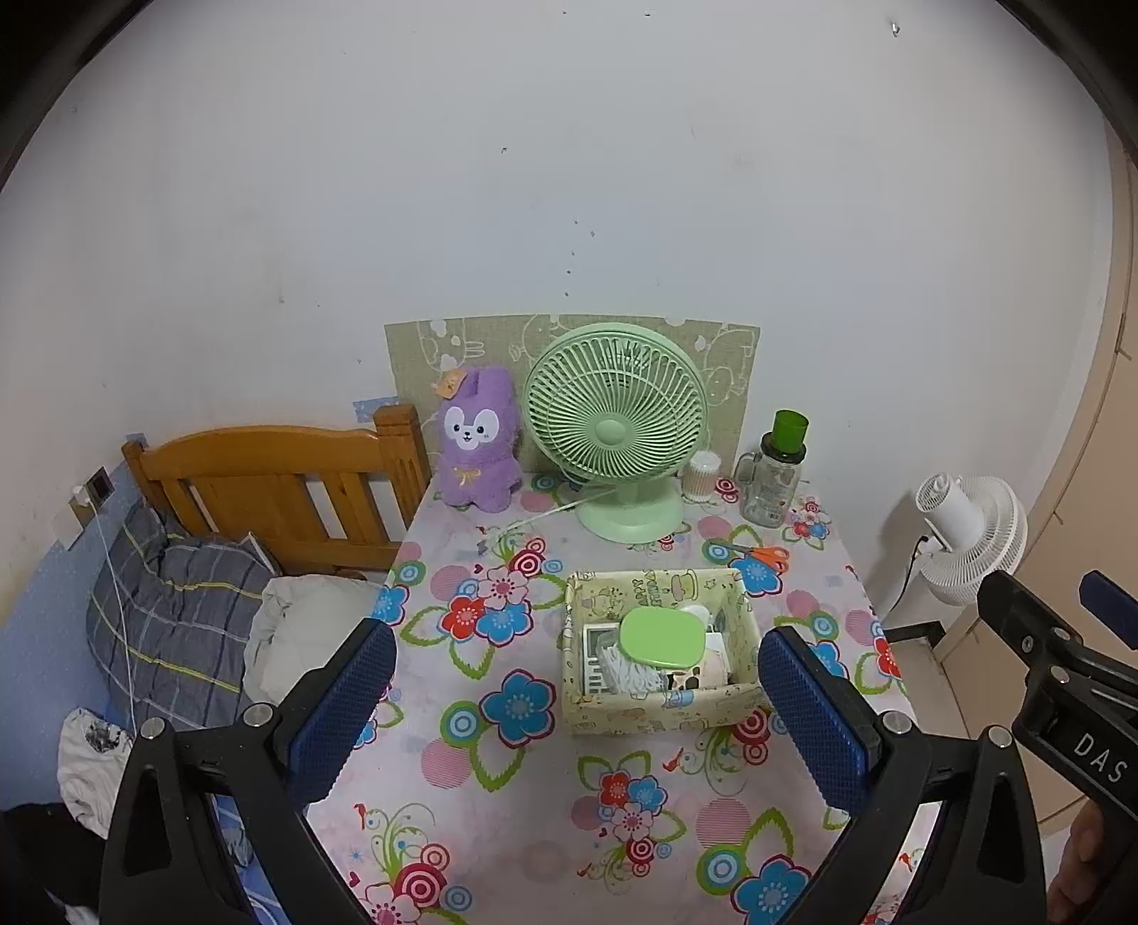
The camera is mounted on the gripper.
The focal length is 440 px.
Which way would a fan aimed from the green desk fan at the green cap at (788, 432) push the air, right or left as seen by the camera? right
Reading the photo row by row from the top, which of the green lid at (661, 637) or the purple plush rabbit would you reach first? the purple plush rabbit
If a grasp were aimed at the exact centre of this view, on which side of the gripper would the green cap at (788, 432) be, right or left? right
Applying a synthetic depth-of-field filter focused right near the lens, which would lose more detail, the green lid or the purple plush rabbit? the purple plush rabbit
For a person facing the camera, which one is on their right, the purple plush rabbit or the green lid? the purple plush rabbit
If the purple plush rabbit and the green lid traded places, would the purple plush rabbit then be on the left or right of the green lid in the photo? right
